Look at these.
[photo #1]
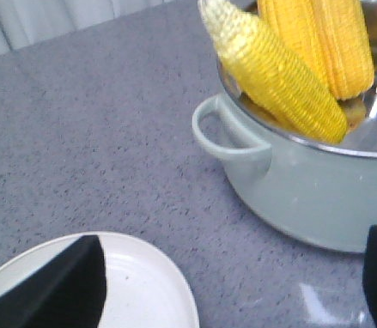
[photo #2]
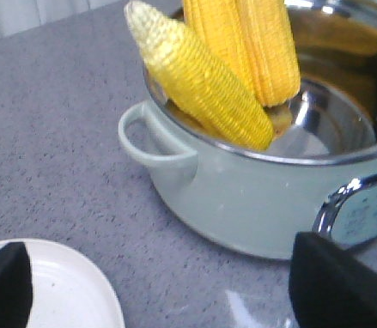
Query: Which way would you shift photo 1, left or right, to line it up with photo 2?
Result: left
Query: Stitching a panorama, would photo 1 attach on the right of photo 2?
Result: no
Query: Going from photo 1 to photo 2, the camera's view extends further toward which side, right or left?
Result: right
